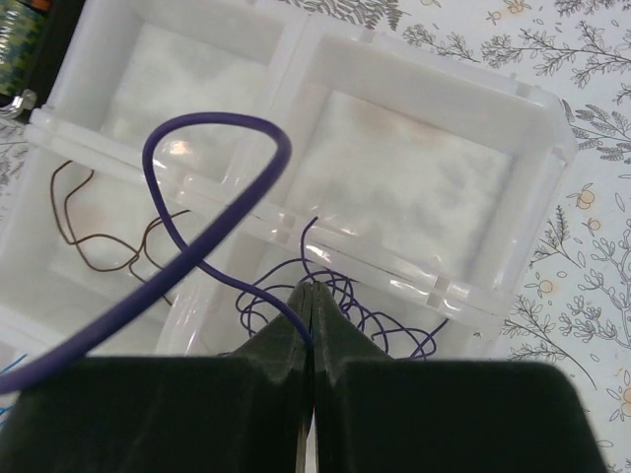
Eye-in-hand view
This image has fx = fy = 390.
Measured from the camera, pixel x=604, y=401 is 26.7 centimetres away.
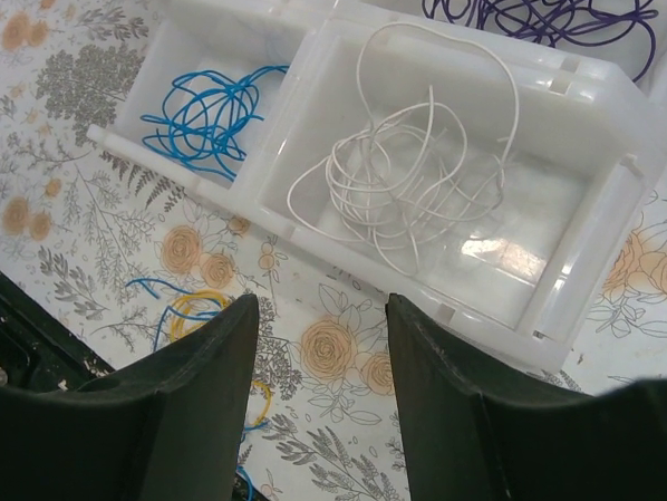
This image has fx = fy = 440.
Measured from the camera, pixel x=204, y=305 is 33.3 centimetres away.
